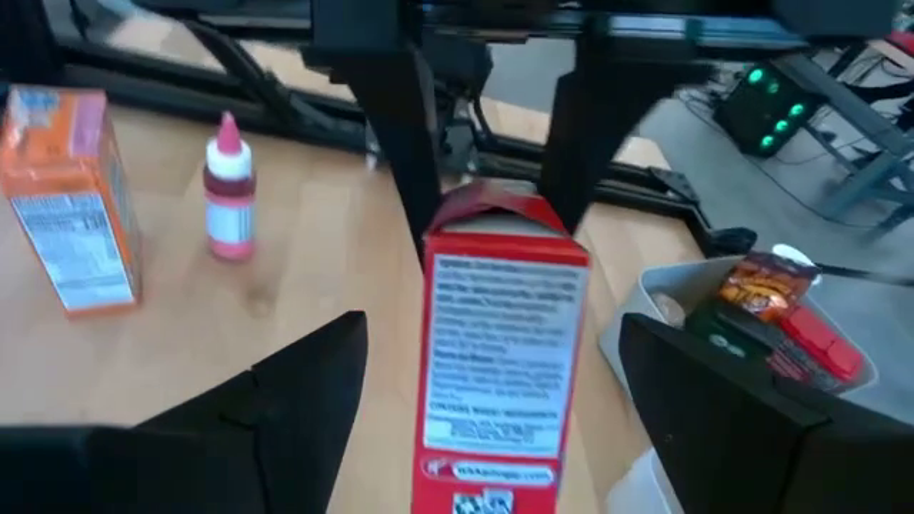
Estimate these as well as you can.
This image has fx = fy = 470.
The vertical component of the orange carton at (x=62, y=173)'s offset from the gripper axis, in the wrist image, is 0.012 metres up.
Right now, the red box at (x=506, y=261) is 0.017 metres from the gripper tips.
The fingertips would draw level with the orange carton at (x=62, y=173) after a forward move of 0.133 metres.
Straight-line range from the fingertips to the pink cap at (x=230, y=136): 0.264 metres.
